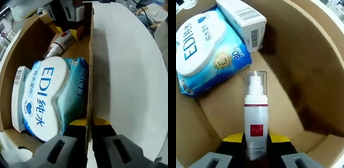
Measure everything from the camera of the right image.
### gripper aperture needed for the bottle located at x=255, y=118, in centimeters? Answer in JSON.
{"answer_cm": 2.8}

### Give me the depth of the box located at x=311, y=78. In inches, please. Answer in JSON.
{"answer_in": 2.9}

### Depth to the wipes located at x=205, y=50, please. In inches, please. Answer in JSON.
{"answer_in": 2.4}

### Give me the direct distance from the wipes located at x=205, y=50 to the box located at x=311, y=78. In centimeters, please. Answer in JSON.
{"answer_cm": 11.1}

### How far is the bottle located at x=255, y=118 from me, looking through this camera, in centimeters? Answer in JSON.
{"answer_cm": 9.2}

